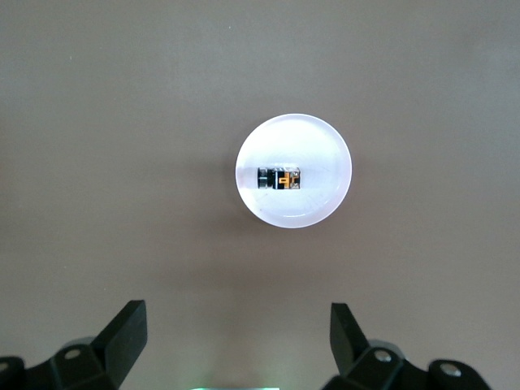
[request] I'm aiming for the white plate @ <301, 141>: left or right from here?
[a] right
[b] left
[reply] a
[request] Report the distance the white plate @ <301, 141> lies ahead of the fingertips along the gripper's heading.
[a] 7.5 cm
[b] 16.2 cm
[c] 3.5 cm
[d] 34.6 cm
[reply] d
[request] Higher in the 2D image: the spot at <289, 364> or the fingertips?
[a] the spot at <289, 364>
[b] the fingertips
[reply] b
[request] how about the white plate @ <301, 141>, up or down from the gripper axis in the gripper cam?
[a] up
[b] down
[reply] a
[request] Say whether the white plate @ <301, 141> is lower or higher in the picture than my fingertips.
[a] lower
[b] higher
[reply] b
